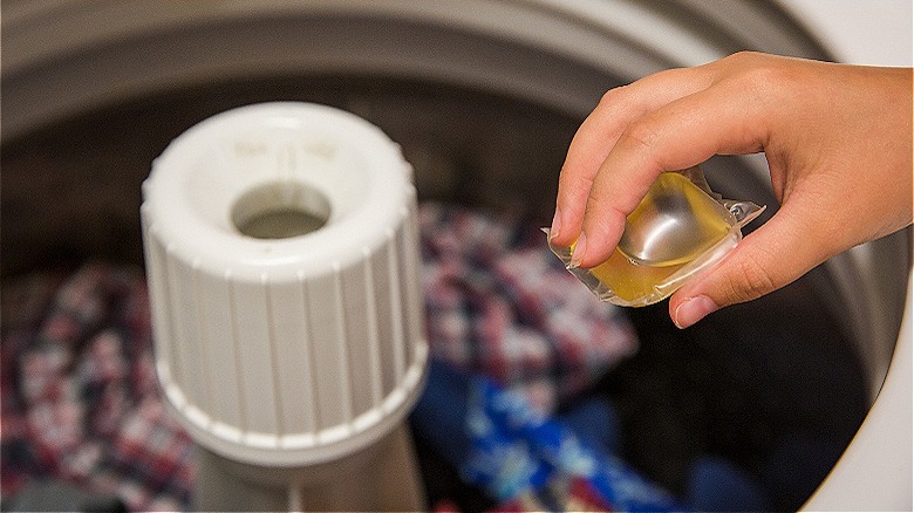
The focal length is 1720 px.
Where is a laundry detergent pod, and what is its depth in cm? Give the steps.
Location: (666, 241)
Edges: (591, 288), (750, 202)
Span in the image = sqrt((750 - 591)^2 + (288 - 202)^2) = 181 px
Real span ≈ 4.8 cm
Distance from the camera = focal length * real span / span in the image = 1720 * 4.8 / 181 = 45.6 cm
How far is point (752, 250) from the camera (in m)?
0.43
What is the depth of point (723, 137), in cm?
43.4
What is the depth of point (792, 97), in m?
0.43
